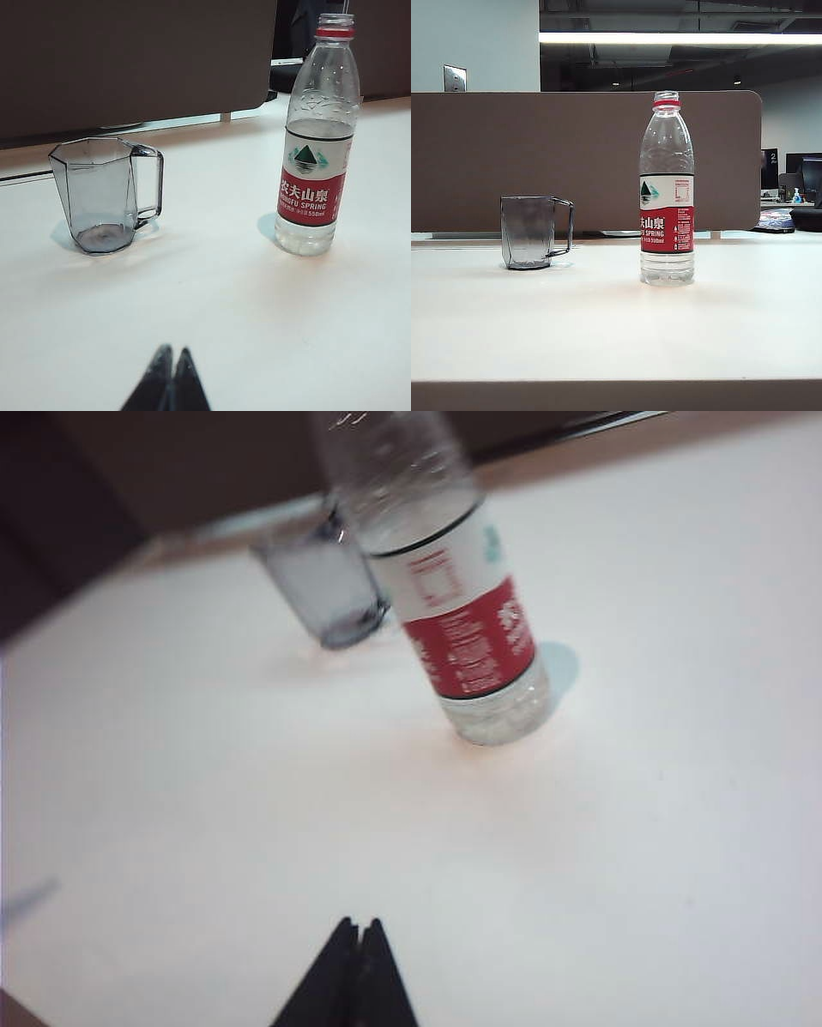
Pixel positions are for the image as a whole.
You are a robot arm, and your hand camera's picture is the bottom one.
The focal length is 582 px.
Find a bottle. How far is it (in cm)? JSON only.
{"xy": [463, 616], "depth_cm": 27.1}
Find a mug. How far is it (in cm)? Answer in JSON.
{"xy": [322, 583], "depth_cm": 46.9}
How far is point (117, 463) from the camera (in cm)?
99.4
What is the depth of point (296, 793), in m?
0.387
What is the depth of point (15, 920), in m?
0.419
